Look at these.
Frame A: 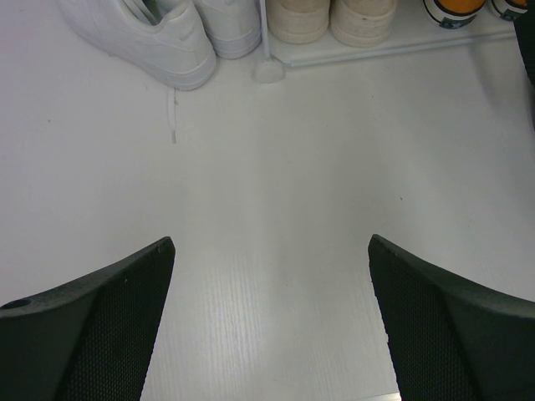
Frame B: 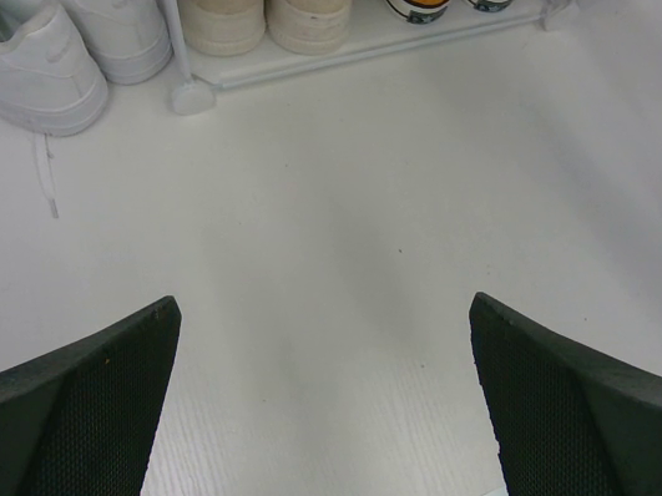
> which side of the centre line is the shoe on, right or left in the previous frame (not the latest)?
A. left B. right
A
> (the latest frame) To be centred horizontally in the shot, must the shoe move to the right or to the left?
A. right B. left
A
